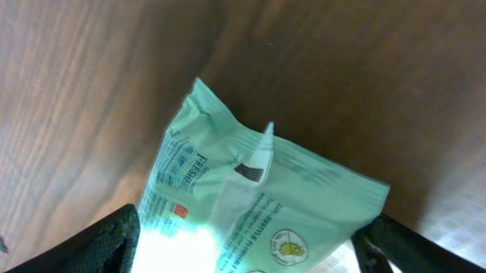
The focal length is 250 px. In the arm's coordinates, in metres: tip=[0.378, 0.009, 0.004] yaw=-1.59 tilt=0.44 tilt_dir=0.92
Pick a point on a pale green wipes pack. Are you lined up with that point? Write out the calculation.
Pale green wipes pack: at (252, 208)
Where the gripper would land: (240, 225)
Gap right in the picture ≈ 0.006 m
Gap up in the picture ≈ 0.009 m
Picture right, in the arm's axes = (cos(yaw), sin(yaw)) = (cos(-1.59), sin(-1.59)) = (-0.019, -1.000)
Picture up, in the arm's axes = (-sin(yaw), cos(yaw)) = (1.000, -0.019)
Move = gap right × picture right + gap up × picture up = 0.006 × (-0.019, -1.000) + 0.009 × (1.000, -0.019) = (0.009, -0.006) m
Goal = tip + move = (0.378, 0.009) + (0.009, -0.006) = (0.387, 0.003) m
Length of the move = √(0.009² + (-0.006)²) = 0.011 m
Lined up (within 0.02 m)? 0.011 < 0.02, so yes
